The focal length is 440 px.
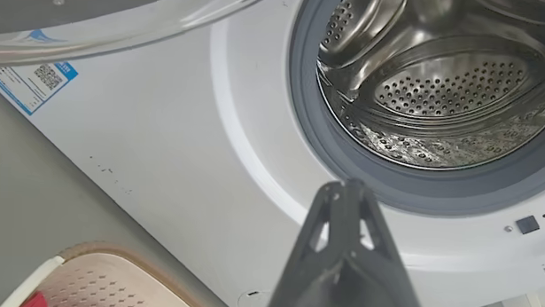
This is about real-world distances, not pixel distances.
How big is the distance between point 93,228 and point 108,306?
139mm

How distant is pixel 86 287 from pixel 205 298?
0.774 ft

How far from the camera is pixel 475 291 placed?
0.54 m

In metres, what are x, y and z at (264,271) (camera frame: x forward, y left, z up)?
(0.631, 0.011, -0.171)

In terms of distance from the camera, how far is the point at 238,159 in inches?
20.97

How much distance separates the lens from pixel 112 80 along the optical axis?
52.6cm

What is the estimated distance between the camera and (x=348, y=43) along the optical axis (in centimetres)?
82.5

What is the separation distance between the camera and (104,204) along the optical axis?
0.65 m

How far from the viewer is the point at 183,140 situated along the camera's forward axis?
542 millimetres

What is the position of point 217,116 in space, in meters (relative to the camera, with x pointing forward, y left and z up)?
(0.508, 0.060, 0.040)

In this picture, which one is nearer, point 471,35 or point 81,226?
point 81,226

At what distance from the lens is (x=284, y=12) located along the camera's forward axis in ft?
1.46

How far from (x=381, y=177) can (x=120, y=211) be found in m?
0.38

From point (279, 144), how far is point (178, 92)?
0.12 meters

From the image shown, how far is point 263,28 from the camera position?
0.46m

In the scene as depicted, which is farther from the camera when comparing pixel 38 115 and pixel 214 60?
pixel 38 115

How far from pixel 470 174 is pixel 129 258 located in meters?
0.40

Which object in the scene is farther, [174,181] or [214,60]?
[174,181]

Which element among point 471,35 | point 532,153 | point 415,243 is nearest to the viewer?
point 532,153

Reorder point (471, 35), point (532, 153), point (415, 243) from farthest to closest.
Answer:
point (471, 35) > point (415, 243) > point (532, 153)

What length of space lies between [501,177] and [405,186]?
11.6cm

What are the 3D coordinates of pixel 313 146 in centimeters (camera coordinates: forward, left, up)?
(51.4, -4.8, 0.7)

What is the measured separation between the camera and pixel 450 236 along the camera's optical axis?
0.53 metres
